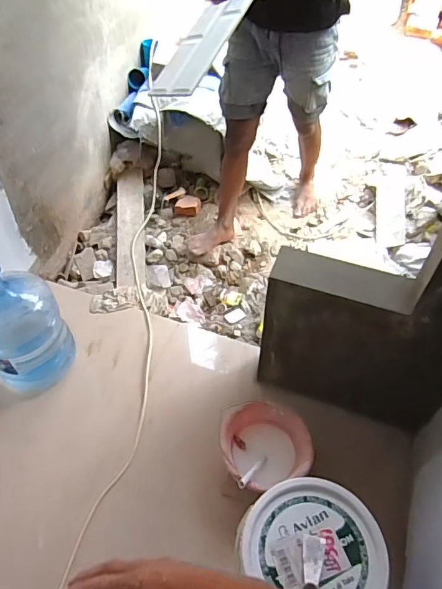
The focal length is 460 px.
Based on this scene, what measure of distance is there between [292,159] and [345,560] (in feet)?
6.089

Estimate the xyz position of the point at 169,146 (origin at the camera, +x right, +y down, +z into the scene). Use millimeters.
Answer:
(-241, -688, 2123)

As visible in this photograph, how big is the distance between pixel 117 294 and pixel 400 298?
1119mm

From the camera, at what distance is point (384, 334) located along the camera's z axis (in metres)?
1.205

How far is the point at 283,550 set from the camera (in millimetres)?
988

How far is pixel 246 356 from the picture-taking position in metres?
1.664

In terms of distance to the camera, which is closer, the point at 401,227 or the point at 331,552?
the point at 331,552

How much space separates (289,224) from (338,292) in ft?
3.395

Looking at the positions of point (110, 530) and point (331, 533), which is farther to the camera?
point (110, 530)

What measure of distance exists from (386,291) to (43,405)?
1175 mm

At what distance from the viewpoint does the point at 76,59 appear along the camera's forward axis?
5.720 feet

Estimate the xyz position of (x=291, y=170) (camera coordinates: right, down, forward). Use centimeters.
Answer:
(35.3, -62.5, 230.6)

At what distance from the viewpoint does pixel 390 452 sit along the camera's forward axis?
4.729 ft

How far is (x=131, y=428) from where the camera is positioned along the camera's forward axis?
1.502 m

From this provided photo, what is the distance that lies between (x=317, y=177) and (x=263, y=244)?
0.593m

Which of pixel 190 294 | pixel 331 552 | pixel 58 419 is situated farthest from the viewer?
pixel 190 294

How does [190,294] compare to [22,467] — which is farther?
[190,294]

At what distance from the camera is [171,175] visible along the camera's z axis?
7.275ft

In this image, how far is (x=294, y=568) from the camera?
3.169ft

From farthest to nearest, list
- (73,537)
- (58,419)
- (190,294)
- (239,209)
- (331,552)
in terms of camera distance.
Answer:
(239,209)
(190,294)
(58,419)
(73,537)
(331,552)

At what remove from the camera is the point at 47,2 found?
1538 millimetres

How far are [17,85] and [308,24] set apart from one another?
37.14 inches

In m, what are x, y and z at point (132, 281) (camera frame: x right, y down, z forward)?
(-0.370, -0.056, 1.926)
